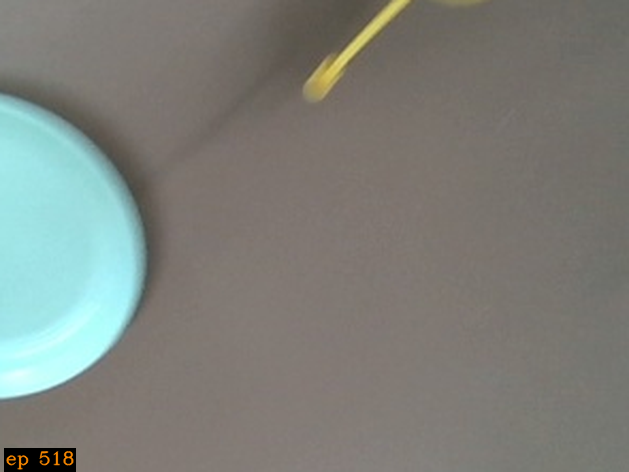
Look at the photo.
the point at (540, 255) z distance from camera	554mm
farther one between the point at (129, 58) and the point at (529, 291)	the point at (529, 291)
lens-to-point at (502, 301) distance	565mm
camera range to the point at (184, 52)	464mm
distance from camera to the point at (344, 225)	524mm
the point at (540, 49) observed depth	497mm
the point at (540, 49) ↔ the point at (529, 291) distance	156mm
